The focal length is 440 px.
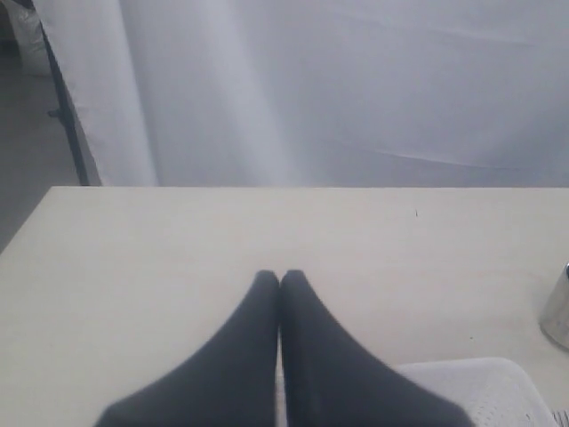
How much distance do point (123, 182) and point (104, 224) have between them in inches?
17.73

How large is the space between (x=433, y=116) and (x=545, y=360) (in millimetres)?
640

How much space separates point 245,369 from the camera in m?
0.068

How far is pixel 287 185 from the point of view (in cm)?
109.4

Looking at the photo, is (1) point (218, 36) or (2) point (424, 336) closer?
(2) point (424, 336)

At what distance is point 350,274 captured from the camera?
1.844 ft

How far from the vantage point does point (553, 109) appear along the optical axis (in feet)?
3.190

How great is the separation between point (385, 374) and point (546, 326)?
20.50 inches

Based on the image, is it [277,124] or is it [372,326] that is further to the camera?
[277,124]

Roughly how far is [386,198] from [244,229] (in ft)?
0.783

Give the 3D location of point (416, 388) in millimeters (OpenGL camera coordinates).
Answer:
(19, -28, -63)

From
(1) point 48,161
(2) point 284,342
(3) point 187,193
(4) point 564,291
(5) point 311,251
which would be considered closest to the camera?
(2) point 284,342

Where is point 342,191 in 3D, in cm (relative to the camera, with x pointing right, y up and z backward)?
(9.9, 0.4, -72.3)

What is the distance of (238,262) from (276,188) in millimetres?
187

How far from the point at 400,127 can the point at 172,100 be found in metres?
0.515

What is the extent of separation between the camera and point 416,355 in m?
0.464

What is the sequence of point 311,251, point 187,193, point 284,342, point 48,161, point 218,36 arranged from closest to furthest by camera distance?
point 284,342 < point 311,251 < point 187,193 < point 218,36 < point 48,161

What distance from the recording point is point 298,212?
26.45 inches

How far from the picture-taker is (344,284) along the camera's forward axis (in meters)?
0.547

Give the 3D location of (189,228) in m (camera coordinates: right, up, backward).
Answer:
(-0.135, -0.050, -0.636)

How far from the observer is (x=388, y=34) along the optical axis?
89.4 centimetres

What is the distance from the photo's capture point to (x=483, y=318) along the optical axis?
1.655 ft
